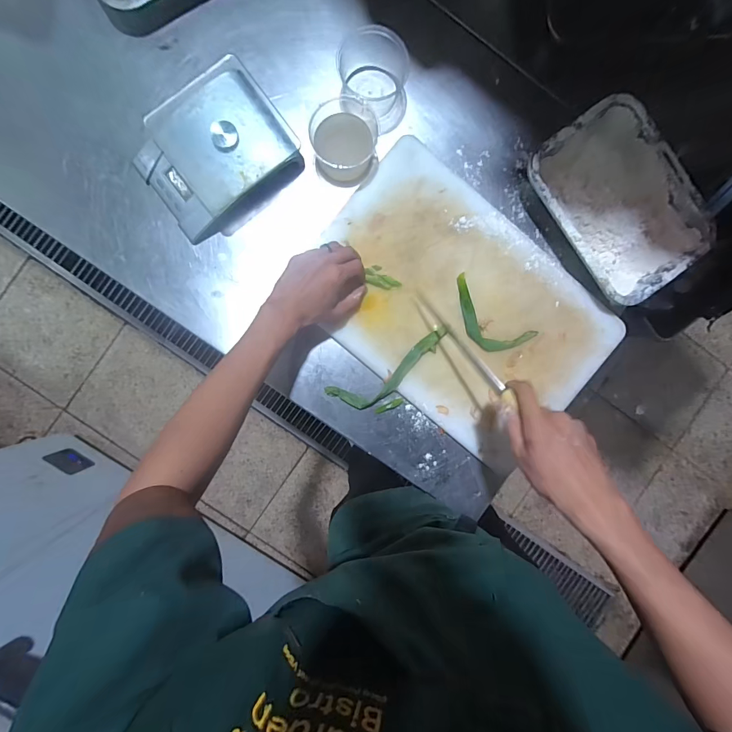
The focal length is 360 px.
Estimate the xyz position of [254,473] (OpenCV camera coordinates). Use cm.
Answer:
(-41.9, 40.6, 136.6)

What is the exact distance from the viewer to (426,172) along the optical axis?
20.67 inches

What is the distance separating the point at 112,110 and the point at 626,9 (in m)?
0.776

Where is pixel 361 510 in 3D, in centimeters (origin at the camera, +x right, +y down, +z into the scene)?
(-0.6, 20.3, 50.9)

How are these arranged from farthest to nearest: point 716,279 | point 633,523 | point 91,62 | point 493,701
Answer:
point 716,279
point 91,62
point 633,523
point 493,701

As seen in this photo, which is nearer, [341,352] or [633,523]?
[633,523]

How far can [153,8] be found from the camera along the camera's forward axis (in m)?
0.491

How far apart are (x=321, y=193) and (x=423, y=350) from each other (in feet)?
0.918

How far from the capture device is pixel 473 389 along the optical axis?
0.536m

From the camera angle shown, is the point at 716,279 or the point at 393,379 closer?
the point at 393,379

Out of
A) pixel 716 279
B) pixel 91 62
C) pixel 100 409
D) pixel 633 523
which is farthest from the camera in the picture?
pixel 100 409

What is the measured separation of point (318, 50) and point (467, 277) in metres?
0.383

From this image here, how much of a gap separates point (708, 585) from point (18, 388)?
274.6 centimetres

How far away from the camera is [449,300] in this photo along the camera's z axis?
0.532 m

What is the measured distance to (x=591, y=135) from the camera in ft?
1.713

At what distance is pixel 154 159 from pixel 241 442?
3.396 feet

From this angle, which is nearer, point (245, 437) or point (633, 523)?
point (633, 523)

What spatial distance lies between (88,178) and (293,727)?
0.656m

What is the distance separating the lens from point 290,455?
137.2 centimetres

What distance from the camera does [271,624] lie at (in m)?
0.231

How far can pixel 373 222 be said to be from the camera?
1.712ft

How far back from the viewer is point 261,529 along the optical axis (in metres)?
1.365

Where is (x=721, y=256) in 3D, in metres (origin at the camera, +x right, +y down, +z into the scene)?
(0.964, -0.297, 0.983)
